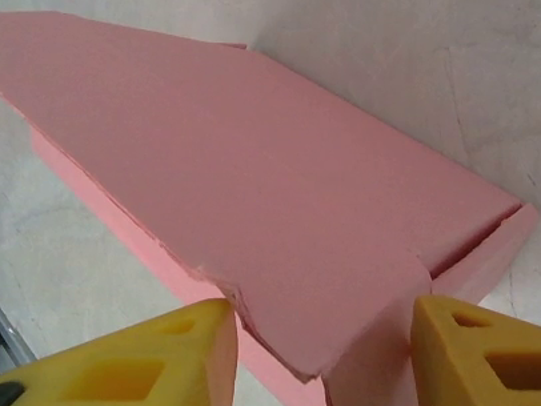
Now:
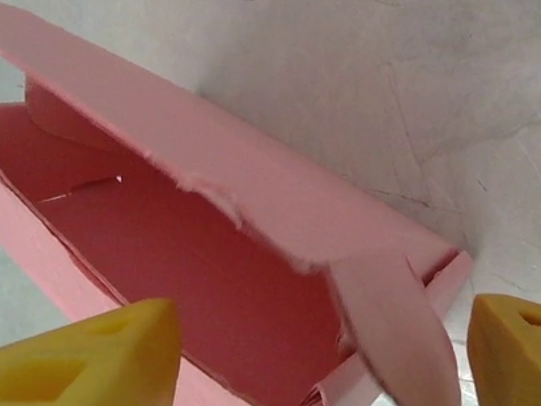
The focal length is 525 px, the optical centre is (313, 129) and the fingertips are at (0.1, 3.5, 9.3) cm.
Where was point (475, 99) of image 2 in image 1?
[533, 91]
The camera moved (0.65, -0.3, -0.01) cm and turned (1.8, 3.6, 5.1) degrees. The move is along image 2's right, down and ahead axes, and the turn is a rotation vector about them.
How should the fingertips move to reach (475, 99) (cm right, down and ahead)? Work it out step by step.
Same point in image 1: (533, 91)
Lens distortion: small, but the shift is too small to rely on once the turn is undone
Depth ~ 19.6 cm
Right of the camera = (x - centre x) * depth / focal length = (475 - 313) * 19.6 / 525 = 6.0 cm
Down from the camera = (y - centre y) * depth / focal length = (99 - 129) * 19.6 / 525 = -1.1 cm
From the fingertips = (right, down, depth) - fingertips = (6.0, -1.1, 19.6) - (0.1, 3.5, 9.3) = (5.9, -4.6, 10.3) cm
Between the fingers? no
